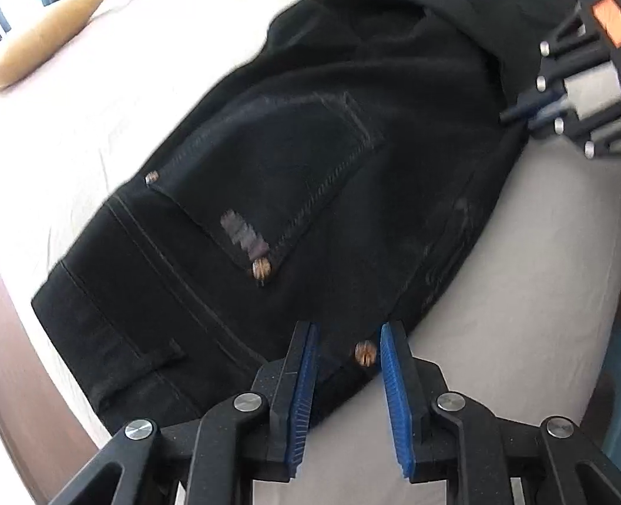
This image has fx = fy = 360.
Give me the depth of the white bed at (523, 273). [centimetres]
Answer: 17.6 centimetres.
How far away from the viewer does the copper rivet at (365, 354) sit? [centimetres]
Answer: 16.6 centimetres.
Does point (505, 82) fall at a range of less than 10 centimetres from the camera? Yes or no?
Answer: No.
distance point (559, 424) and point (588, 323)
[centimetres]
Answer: 13.3 centimetres.
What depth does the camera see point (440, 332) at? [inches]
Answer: 6.8 inches.
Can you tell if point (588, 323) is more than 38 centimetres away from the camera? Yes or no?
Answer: No.
